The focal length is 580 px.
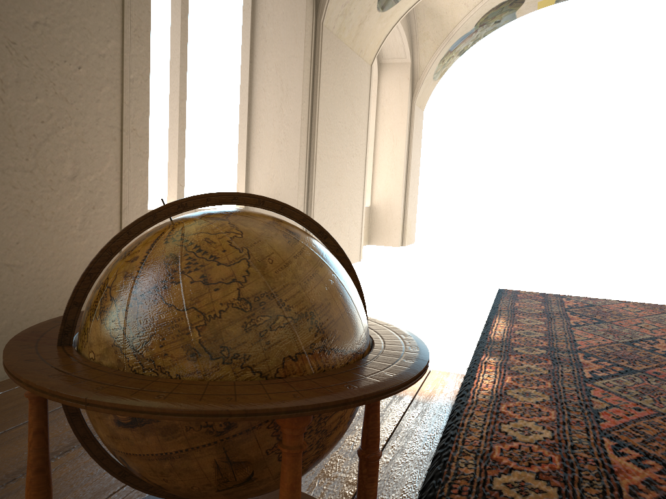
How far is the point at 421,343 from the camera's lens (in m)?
1.89

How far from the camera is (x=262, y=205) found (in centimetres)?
185

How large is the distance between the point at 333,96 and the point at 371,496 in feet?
29.2

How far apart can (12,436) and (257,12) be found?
7.76 meters

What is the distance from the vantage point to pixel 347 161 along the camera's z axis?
11260 millimetres

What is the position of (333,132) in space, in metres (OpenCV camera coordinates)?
(0.02, -2.31, 10.36)

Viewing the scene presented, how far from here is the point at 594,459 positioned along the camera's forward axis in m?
3.29

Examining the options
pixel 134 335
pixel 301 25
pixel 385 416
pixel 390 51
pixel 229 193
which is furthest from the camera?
pixel 390 51

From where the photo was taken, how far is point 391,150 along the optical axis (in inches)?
655

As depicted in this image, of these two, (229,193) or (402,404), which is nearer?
(229,193)

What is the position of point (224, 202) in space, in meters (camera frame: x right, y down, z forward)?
(-0.34, -0.18, 1.79)

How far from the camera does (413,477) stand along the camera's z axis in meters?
3.02

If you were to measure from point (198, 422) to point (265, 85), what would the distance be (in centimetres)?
850

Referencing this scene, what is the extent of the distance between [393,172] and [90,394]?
1583 centimetres

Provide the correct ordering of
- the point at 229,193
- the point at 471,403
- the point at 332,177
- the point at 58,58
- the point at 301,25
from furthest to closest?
the point at 332,177 > the point at 301,25 > the point at 58,58 > the point at 471,403 > the point at 229,193

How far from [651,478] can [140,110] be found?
4950 millimetres

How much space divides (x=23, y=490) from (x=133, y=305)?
1797 millimetres

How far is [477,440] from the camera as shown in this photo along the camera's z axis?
3.46 m

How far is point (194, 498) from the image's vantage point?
1650 millimetres

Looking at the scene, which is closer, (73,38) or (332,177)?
(73,38)

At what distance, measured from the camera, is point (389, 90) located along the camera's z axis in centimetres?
1650

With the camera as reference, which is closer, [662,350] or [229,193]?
[229,193]

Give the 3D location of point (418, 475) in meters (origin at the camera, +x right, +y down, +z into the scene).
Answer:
(0.45, 1.13, 3.04)
